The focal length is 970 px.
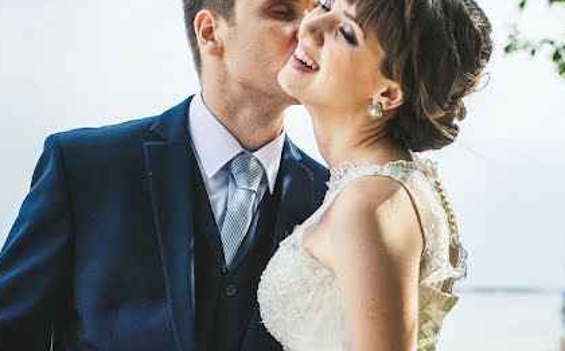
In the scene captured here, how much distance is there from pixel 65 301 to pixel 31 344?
0.14 metres

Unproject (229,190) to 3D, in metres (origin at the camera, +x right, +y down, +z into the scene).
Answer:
(-0.15, 0.04, 2.74)

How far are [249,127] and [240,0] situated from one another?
37 centimetres

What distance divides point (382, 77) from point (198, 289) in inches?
29.7

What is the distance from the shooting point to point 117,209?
2624 millimetres

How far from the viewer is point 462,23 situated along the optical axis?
228 centimetres

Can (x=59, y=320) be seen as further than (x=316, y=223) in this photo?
Yes

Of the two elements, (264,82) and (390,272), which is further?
(264,82)

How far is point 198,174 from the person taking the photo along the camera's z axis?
2725 millimetres

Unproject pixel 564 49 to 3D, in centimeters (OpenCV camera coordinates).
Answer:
(146, -66, 494)

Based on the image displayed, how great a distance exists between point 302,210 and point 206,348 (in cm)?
48

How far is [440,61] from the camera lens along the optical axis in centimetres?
223

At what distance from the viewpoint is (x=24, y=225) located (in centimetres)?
261

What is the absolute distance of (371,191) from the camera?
2.05 metres

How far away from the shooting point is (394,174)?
2.14 metres

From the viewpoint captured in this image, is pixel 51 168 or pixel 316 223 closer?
pixel 316 223

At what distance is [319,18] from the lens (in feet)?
7.46

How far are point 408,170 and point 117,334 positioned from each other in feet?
2.80

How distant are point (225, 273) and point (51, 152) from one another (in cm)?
58

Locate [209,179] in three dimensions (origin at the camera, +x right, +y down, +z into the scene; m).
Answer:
(-0.20, 0.01, 2.74)

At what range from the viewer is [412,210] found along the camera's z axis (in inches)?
82.0
